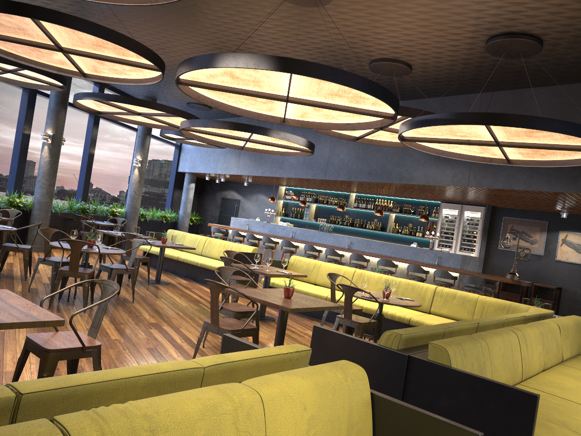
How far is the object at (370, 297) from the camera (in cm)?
635.3
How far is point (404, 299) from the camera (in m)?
6.68
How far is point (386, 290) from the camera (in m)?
6.30
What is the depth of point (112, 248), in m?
7.28
